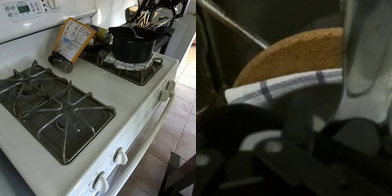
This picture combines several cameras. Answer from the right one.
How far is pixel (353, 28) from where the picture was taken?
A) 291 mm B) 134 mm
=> B
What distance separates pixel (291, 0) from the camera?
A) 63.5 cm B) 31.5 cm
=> B
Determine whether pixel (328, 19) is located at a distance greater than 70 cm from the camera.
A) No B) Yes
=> A
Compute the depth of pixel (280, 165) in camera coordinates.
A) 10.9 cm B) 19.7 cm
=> A
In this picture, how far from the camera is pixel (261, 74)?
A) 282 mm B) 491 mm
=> A
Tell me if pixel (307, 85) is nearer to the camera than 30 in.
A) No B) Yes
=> B
